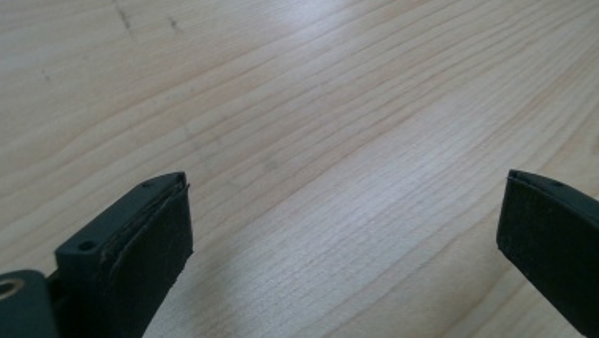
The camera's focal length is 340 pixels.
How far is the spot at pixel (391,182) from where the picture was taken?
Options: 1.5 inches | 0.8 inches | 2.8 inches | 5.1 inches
5.1 inches
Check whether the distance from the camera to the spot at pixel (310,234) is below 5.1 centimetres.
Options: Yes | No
No
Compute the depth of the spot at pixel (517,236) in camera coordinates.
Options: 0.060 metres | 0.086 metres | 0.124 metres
0.086 metres
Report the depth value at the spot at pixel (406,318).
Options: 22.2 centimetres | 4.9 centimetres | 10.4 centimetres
10.4 centimetres
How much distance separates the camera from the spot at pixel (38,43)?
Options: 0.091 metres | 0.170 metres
0.170 metres
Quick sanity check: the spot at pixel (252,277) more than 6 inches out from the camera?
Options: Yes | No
No
